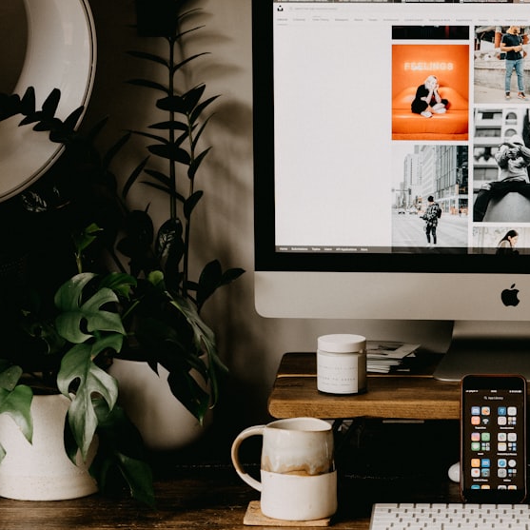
| the smartphone @ (493, 439) observed depth | 5.3 feet |
| estimated width of the white ceramic vase @ (42, 457) | 0.4 feet |
| the mug @ (293, 468) physical width | 0.3 feet |
| the smartphone @ (493, 439) size along longest axis | 0.5 feet |
| Distance (the white ceramic vase @ (42, 457), the imac aluminum stand @ (511, 352)) | 2.0 feet |
